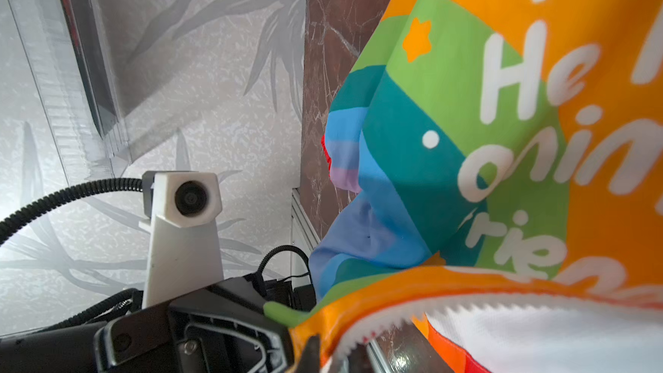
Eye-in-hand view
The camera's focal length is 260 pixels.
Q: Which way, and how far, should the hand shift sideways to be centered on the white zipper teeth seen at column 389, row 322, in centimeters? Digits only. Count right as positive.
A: 2.1
